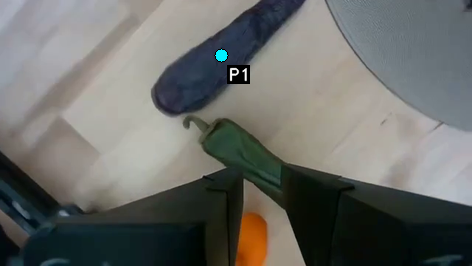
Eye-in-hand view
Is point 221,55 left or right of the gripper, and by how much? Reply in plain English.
Something like 2.4 cm left.
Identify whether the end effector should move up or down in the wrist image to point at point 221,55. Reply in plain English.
That's a move up.
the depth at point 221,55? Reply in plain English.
19.8 cm or so.
